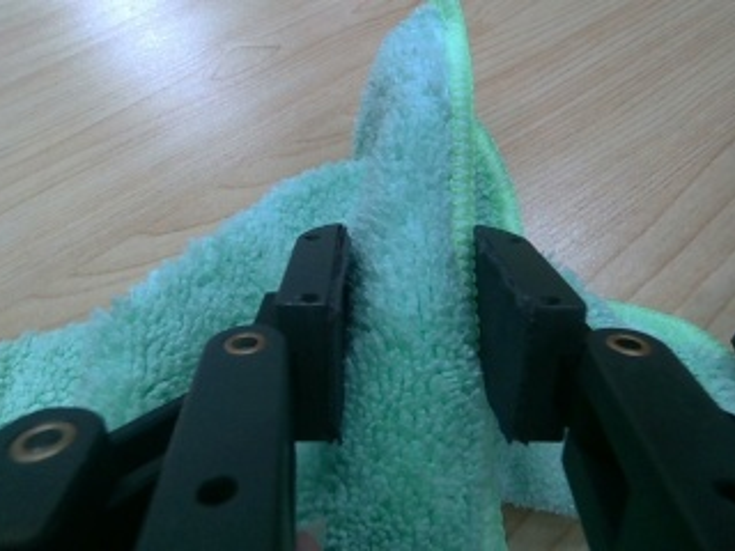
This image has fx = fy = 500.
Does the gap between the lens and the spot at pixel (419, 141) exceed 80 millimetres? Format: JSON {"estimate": true}
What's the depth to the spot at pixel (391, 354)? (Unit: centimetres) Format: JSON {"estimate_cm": 9.4}
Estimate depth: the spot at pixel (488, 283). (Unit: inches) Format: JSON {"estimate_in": 3.7}
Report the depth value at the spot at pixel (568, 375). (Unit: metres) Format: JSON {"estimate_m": 0.076}
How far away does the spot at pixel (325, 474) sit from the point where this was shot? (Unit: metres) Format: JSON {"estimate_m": 0.089}
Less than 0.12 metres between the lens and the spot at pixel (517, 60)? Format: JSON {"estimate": false}
